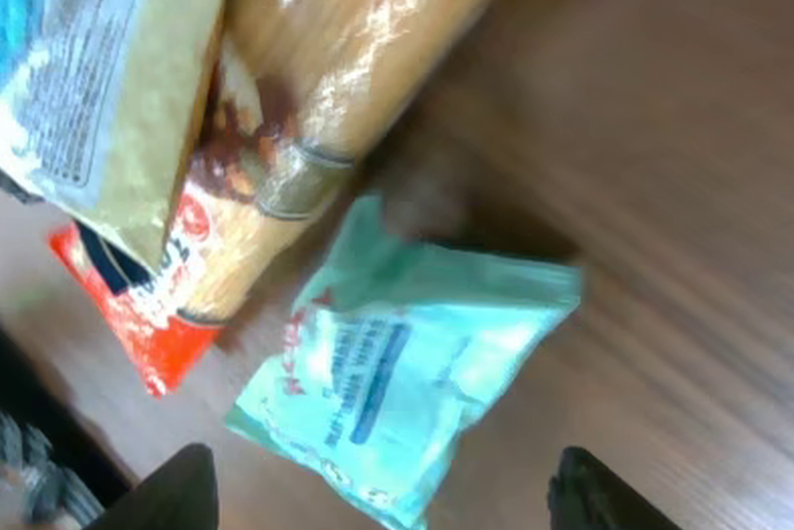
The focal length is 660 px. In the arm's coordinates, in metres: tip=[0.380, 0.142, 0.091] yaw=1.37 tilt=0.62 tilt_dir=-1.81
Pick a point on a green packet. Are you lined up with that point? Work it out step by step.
Green packet: pixel (420, 321)
Where the gripper would land if lowered vertically: (607, 251)
Error right in the picture ~ -0.038 m
Error up in the picture ~ -0.020 m
Picture right, in the arm's axes = (cos(yaw), sin(yaw)) = (cos(1.37), sin(1.37)) = (0.199, 0.980)
Picture up, in the arm's axes = (-sin(yaw), cos(yaw)) = (-0.980, 0.199)
Move = error right * picture right + error up * picture up = -0.038 * (0.199, 0.980) + (-0.020) * (-0.980, 0.199) = (0.012, -0.041) m
New position = tip + move = (0.380, 0.142) + (0.012, -0.041) = (0.392, 0.101) m
Length of the move = sqrt(0.012**2 + (-0.041)**2) = 0.043 m
Lined up (within 0.02 m)? 0.043 >= 0.02, so no
